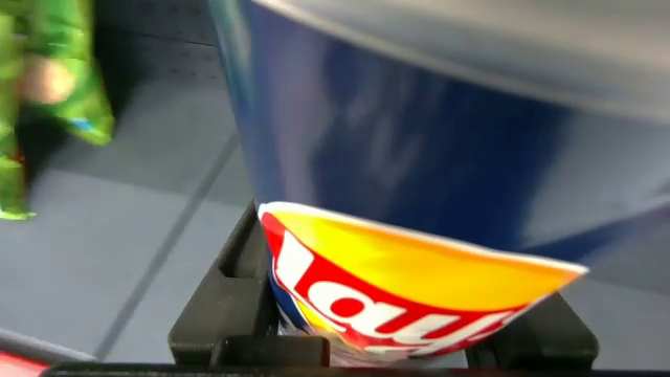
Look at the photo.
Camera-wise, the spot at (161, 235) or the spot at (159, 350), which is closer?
The spot at (159, 350).

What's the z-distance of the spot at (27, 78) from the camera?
~11.9 inches.

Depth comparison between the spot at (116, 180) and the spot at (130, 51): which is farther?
The spot at (130, 51).

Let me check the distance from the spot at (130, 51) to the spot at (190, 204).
~9.0 inches.

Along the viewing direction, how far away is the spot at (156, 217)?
~11.5 inches.

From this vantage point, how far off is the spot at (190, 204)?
~11.9 inches.

